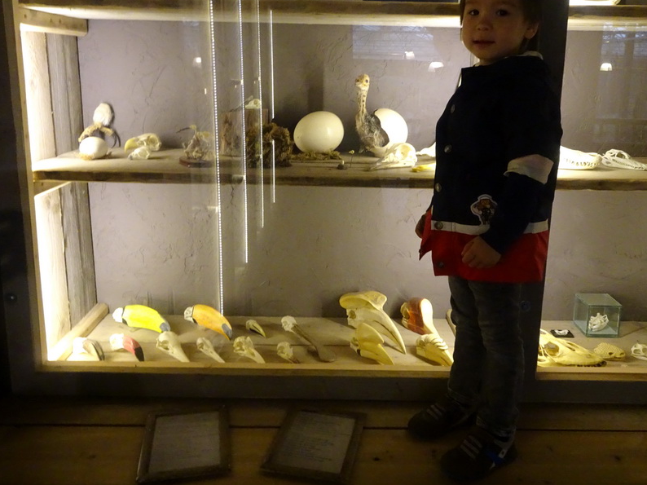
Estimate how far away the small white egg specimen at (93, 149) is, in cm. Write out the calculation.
Edge pixels: (78, 148), (109, 148)
Real size ≈ 8.0 cm
Size in pixels = 109 - 78 = 31 px
Focal length ≈ 560 px
Distance = focal length × real size / size in pixels = 560 × 8.0 / 31 = 144.5 cm
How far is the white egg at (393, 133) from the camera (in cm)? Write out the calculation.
Edge pixels: (382, 107), (382, 156)
Real size ≈ 12.8 cm
Size in pixels = 156 - 107 = 49 px
Distance = focal length × real size / size in pixels = 560 × 12.8 / 49 = 146.3 cm
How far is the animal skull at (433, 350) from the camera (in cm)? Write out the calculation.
Edge pixels: (415, 353), (451, 353)
Real size ≈ 9.3 cm
Size in pixels = 451 - 415 = 36 px
Distance = focal length × real size / size in pixels = 560 × 9.3 / 36 = 144.7 cm
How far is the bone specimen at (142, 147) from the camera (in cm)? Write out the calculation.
Edge pixels: (125, 152), (160, 141)
Real size ≈ 10.3 cm
Size in pixels = √((160 - 125)² + (152 - 141)²) = 37 px
Distance = focal length × real size / size in pixels = 560 × 10.3 / 37 = 155.9 cm
